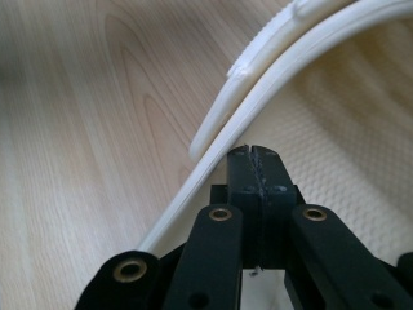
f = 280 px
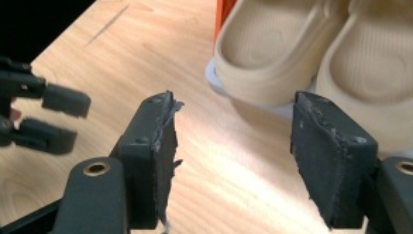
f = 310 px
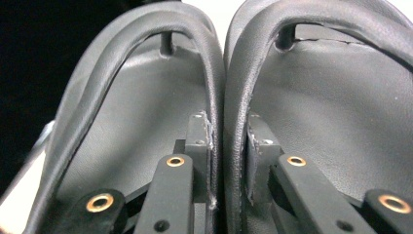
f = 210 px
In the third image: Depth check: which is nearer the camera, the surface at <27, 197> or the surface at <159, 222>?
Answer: the surface at <159, 222>
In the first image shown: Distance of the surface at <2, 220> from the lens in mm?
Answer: approximately 185 mm
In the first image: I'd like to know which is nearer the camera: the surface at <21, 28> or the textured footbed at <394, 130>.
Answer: the textured footbed at <394, 130>
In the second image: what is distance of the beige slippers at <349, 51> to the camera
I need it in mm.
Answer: approximately 225 mm
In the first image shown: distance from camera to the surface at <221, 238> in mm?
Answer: approximately 64 mm
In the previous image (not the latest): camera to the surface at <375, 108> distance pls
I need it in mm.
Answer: approximately 186 mm
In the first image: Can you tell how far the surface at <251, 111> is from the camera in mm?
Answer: approximately 91 mm
